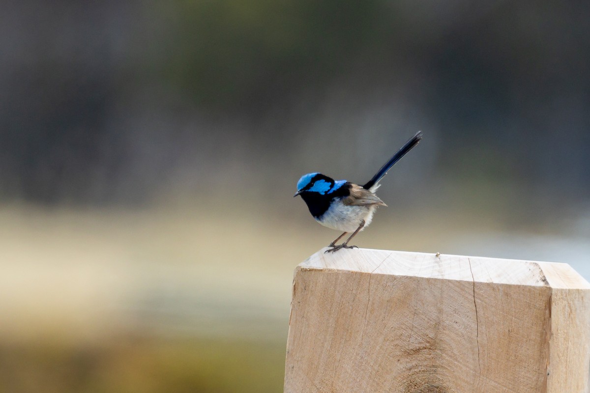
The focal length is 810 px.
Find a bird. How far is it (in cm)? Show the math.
Position in the image: (346, 198)
Opposite edges: (314, 218), (421, 139)
Apparent span = sqrt((421 - 314)**2 + (218 - 139)**2) = 133 px
Real span ~ 9.2 cm
Distance = focal length * real span / apparent span = 810 * 9.2 / 133 = 56.0 cm
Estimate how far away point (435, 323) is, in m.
0.324
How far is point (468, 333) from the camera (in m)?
0.323
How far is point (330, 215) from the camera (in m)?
0.552
